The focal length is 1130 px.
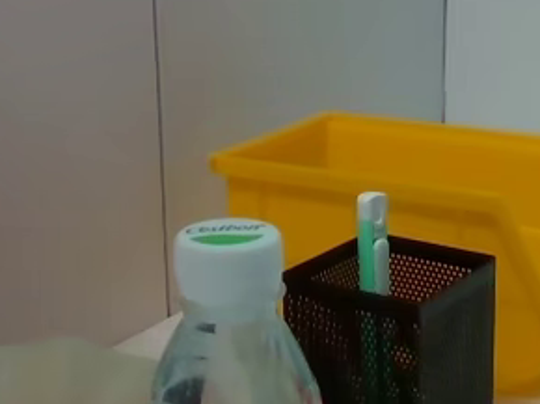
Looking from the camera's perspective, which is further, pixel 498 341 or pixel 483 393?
pixel 498 341

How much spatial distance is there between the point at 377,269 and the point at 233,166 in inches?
5.92

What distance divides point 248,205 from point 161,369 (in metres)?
0.324

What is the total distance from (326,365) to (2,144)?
0.222 m

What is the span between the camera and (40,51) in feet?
2.037

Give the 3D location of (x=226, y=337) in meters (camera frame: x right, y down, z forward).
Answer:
(-0.012, 0.039, 0.330)

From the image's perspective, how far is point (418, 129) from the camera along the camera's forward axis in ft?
2.397

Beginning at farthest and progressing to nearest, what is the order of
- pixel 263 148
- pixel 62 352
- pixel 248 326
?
pixel 263 148, pixel 62 352, pixel 248 326

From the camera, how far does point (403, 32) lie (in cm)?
96.4

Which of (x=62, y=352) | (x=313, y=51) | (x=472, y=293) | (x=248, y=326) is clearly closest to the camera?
(x=248, y=326)

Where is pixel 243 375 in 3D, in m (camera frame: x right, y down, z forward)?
(-0.008, 0.050, 0.330)

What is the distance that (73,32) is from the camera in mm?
639

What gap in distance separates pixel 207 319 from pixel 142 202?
15.21 inches

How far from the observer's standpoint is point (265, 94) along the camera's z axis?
0.804 metres

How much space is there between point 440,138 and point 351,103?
0.195m

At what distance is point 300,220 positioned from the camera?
64.7 cm

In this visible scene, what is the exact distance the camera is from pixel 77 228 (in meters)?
0.665

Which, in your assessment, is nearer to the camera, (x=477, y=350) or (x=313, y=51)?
(x=477, y=350)

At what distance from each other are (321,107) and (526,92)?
240 mm

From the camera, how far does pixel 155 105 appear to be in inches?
27.82

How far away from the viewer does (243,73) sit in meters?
0.778

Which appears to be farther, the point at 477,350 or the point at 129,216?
the point at 129,216

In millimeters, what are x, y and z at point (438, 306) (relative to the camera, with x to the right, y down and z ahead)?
(71, 44, 474)
